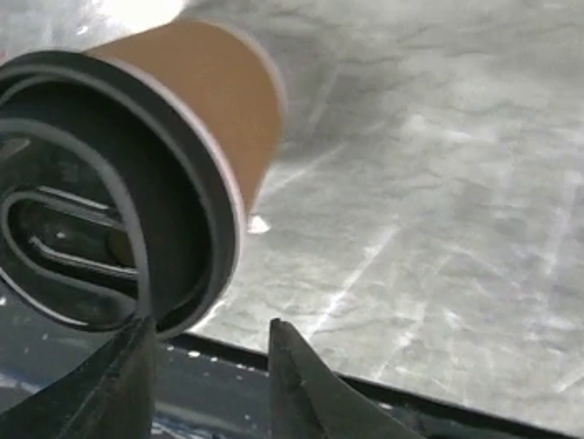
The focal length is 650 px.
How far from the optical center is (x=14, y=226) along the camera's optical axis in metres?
0.174

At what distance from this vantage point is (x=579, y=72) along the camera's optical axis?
222 millimetres

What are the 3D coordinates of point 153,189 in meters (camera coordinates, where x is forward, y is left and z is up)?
(0.155, 0.034, 0.007)

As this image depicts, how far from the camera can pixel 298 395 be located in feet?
0.318

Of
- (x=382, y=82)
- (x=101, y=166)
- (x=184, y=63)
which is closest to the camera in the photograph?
(x=101, y=166)

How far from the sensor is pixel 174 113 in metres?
0.162

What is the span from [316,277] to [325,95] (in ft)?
0.274

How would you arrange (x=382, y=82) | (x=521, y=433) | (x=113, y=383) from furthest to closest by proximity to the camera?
(x=521, y=433) > (x=382, y=82) > (x=113, y=383)

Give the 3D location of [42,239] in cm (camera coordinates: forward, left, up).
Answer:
(17.6, 7.0, -0.5)

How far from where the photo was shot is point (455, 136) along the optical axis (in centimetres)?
24.2

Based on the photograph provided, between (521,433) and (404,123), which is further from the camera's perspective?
(521,433)

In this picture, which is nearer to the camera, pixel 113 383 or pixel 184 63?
pixel 113 383

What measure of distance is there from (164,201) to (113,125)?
0.022m

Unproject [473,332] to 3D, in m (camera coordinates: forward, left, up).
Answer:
(0.283, -0.077, -0.048)

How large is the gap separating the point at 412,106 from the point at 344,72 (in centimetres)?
2.7

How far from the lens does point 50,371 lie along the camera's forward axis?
0.373m

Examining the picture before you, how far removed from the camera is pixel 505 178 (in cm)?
24.5

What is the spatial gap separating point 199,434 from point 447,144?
0.218m

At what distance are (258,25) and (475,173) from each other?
9.6 cm

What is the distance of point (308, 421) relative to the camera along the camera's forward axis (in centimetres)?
8.7

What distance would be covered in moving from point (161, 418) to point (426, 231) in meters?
0.198

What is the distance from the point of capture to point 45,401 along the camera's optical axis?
9.1cm

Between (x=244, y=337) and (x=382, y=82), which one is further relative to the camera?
(x=244, y=337)
